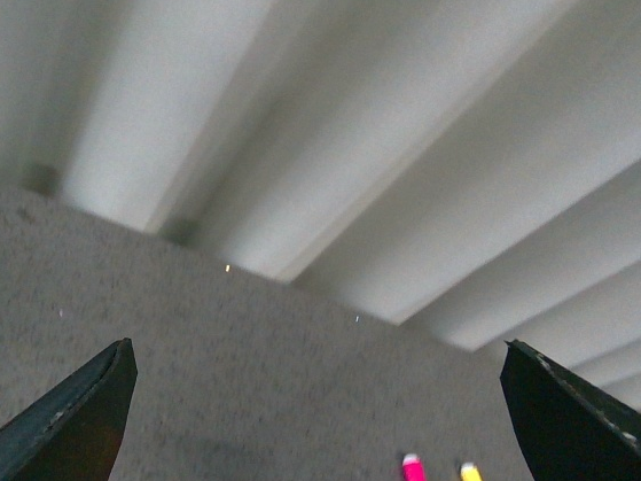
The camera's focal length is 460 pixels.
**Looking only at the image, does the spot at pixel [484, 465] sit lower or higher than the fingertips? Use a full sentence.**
The spot at pixel [484, 465] is lower in the image.

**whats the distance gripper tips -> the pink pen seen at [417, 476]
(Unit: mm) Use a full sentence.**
Measured from the fingertips, the pink pen seen at [417, 476] is 355 mm away.

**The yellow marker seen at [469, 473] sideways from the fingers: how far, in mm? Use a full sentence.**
The lateral shift required before the jaws line up with the yellow marker seen at [469, 473] is 183 mm right.

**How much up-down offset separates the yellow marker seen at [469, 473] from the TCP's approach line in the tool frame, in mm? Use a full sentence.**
In the wrist camera image, the vertical offset of the yellow marker seen at [469, 473] from the gripper's pointing line is 331 mm down.

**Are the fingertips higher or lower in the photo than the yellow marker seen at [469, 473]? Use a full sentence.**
The fingertips are higher in the photo.

